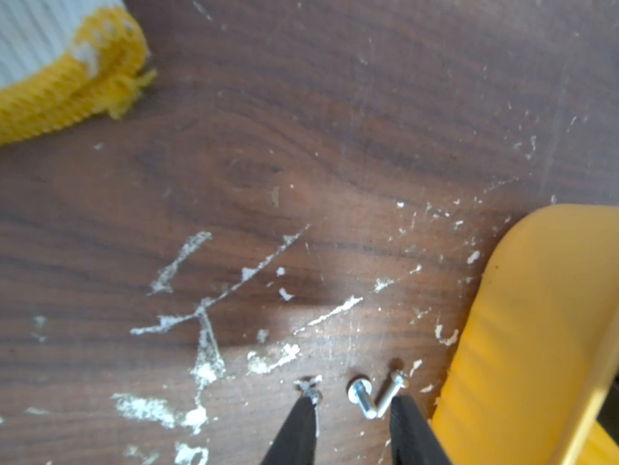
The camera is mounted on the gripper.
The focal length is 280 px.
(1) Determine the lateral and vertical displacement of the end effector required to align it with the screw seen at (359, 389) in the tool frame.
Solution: You'd move 0.2in right and 1.0in down.
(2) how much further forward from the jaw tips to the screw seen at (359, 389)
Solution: 1.1in from the fingertips.
